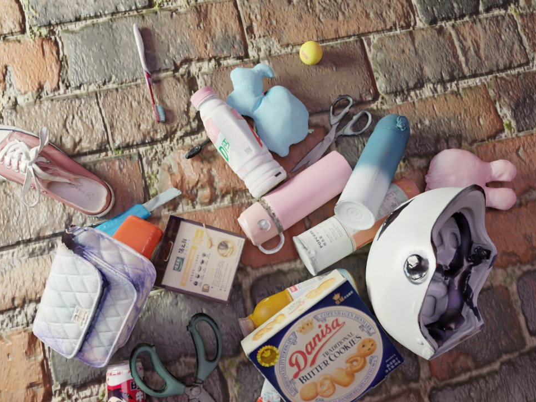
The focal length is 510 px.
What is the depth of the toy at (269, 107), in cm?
86.9
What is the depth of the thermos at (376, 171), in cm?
81.9
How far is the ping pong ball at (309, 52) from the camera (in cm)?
90.1
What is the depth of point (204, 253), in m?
0.775
